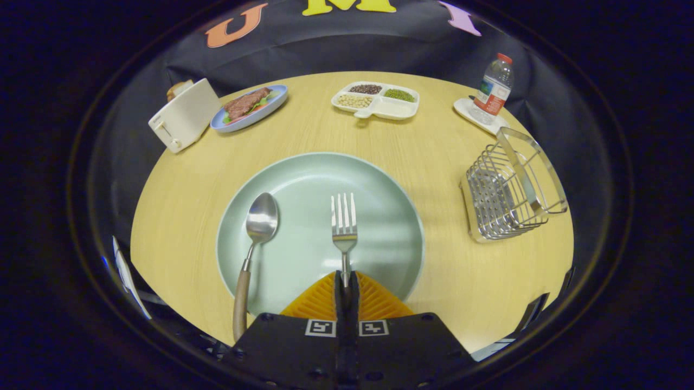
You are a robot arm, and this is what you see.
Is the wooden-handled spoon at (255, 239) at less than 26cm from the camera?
yep
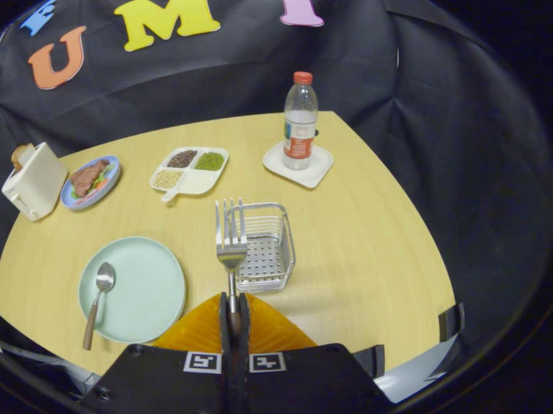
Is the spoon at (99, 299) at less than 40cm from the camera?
yep
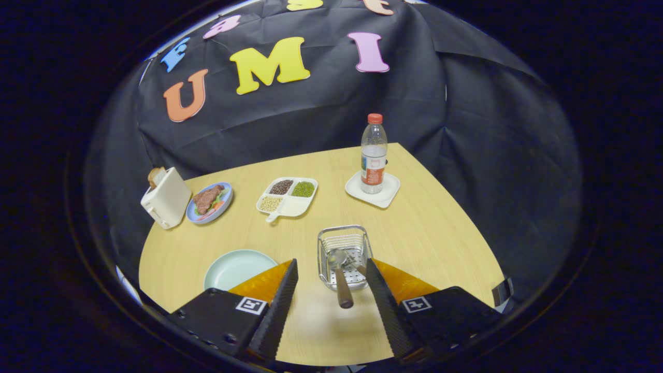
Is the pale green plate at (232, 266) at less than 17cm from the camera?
nope
